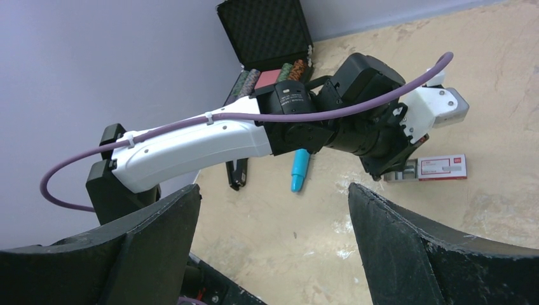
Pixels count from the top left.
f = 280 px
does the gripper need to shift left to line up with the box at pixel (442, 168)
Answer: no
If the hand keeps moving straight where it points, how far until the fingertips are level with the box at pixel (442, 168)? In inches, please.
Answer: 8.2 inches or so.
